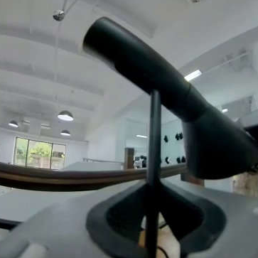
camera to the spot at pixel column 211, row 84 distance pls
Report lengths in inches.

102.4 in

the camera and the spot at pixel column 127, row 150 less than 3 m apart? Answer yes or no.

yes

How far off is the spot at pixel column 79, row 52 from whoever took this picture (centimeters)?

271.9 cm

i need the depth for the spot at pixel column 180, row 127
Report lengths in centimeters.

346.1 cm

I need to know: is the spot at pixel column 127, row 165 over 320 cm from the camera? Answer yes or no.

no

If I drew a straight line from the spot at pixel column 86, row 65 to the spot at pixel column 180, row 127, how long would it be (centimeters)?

385.7 cm

